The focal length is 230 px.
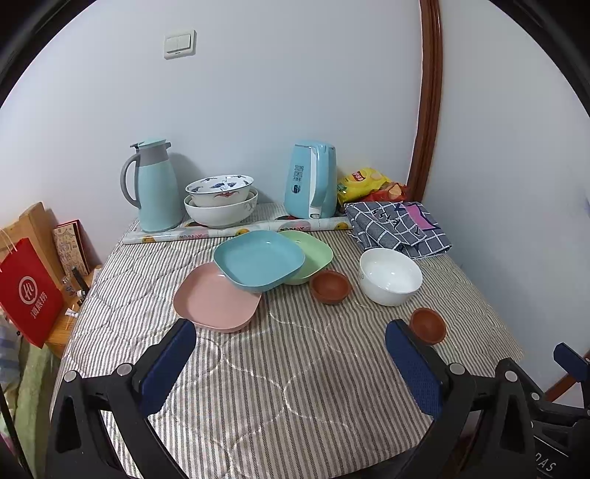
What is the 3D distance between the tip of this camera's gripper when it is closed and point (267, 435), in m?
0.19

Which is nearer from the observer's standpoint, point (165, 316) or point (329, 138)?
point (165, 316)

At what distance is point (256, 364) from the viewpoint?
0.28m

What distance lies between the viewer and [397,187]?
594mm

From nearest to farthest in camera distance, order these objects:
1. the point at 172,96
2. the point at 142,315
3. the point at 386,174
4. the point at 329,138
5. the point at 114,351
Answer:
the point at 114,351, the point at 142,315, the point at 172,96, the point at 329,138, the point at 386,174

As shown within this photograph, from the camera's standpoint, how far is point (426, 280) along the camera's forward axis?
0.44 metres

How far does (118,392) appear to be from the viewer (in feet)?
0.16

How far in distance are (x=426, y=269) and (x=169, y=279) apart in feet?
1.87

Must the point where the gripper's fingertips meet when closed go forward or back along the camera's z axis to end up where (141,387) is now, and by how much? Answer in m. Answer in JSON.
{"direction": "back", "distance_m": 0.074}

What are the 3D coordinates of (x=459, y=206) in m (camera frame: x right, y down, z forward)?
(0.542, -0.161, 0.573)

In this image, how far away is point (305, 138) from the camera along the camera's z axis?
2.025 ft

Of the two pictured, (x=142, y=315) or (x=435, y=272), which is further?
(x=435, y=272)

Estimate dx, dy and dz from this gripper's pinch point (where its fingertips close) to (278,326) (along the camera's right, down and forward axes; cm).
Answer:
(-1.9, 7.4, 20.7)

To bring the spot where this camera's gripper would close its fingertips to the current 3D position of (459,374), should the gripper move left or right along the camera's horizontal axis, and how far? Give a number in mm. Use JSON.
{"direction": "right", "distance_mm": 63}

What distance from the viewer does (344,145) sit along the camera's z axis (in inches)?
25.60

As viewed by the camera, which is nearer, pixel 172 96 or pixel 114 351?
pixel 114 351

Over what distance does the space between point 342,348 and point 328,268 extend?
0.18 metres

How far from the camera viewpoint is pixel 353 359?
11.57 inches

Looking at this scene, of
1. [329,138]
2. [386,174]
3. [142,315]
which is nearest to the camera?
[142,315]

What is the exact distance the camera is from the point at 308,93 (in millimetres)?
535

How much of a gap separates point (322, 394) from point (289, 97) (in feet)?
2.28

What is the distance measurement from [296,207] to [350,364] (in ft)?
1.38

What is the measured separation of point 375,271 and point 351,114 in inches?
19.87

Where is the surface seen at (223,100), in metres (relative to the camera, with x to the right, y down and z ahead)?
(-0.188, -0.433, 0.502)

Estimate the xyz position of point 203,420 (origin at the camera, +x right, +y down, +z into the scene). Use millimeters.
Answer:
(-108, 203, 210)

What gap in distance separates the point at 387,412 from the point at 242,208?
19.30 inches

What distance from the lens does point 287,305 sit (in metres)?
0.38
